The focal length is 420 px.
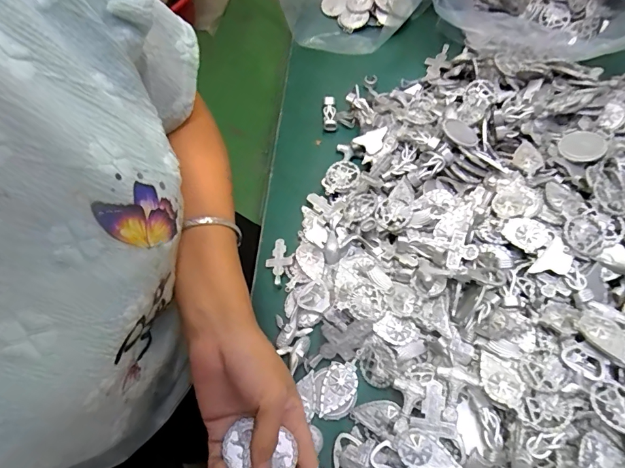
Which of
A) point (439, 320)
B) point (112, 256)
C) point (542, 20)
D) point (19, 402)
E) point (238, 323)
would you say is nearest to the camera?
point (19, 402)

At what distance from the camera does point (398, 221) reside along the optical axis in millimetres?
381

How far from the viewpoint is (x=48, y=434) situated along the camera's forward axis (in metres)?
0.204

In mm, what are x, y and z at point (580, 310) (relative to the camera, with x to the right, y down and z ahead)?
(210, 60, 327)

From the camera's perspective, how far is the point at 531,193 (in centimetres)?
37.5

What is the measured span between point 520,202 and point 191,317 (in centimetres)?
29.4

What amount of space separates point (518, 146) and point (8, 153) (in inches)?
16.84

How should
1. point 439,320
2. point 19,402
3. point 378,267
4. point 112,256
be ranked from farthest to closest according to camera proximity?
point 378,267
point 439,320
point 112,256
point 19,402

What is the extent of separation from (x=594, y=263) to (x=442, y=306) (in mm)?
128

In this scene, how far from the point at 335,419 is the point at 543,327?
7.10 inches

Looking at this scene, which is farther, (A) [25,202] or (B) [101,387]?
(B) [101,387]

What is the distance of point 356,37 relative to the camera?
54.3 centimetres

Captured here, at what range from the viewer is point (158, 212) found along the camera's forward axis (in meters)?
0.243

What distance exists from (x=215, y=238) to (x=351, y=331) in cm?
13.4

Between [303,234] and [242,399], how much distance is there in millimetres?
174

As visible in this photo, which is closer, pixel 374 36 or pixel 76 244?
pixel 76 244

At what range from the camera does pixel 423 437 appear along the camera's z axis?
11.79 inches

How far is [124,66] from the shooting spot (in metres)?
0.249

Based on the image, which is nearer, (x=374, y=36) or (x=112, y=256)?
(x=112, y=256)

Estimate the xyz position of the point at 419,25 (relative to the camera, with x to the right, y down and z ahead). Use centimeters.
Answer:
(14.3, -28.0, 55.9)

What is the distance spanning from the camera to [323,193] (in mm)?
430

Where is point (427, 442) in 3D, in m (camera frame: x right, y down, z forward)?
(0.082, 0.149, 0.299)

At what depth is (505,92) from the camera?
46.3 cm
